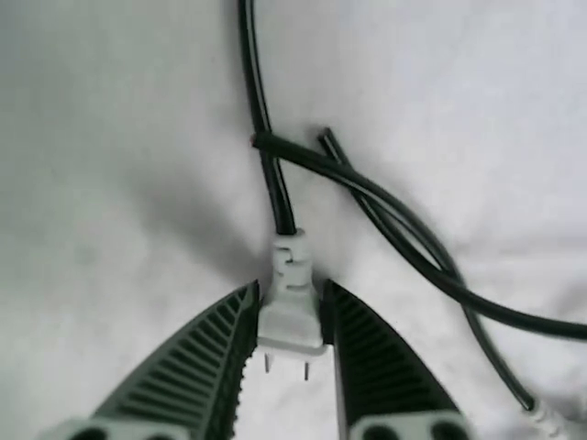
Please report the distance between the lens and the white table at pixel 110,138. 11.0cm
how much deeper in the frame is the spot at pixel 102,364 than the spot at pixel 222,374 6.9cm
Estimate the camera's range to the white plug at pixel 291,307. 12.1cm
